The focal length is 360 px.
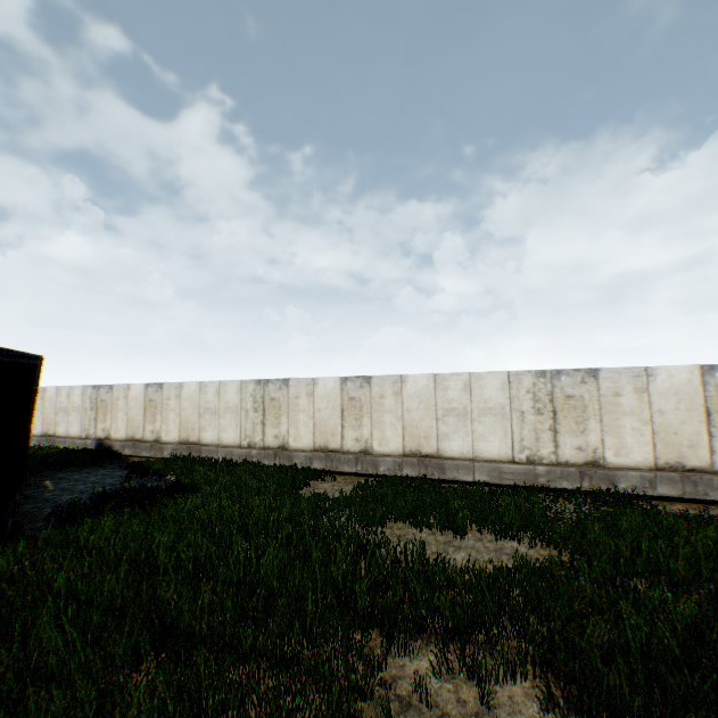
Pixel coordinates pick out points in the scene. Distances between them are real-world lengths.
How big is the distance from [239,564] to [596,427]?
1042 cm

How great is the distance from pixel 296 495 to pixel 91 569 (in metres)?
5.53

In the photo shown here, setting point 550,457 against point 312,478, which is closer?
point 550,457

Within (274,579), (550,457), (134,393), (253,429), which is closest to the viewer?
(274,579)

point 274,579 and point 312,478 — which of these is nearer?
point 274,579

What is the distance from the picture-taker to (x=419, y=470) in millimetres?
12809

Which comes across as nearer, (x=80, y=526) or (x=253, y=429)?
(x=80, y=526)

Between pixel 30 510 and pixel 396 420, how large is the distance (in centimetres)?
1127

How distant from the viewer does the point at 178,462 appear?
15.5 m

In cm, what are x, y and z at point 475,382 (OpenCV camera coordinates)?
(393, 83, 1235)

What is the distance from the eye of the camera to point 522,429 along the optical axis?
1168cm

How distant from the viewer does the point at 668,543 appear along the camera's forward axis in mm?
6600

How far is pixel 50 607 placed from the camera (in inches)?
201

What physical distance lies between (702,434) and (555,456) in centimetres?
368

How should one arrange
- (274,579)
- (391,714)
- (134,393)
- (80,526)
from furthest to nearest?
(134,393), (80,526), (274,579), (391,714)

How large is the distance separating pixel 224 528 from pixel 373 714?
15.5 ft

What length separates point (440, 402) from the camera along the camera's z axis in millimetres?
12740

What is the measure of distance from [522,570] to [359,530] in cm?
371

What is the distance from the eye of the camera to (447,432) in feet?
41.2

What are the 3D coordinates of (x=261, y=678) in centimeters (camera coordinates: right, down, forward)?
(-102, 334, 379)

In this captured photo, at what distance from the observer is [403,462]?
13.1m

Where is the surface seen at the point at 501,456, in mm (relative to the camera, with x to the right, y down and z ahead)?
(4628, 3202, 11860)

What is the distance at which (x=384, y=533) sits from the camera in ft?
25.9
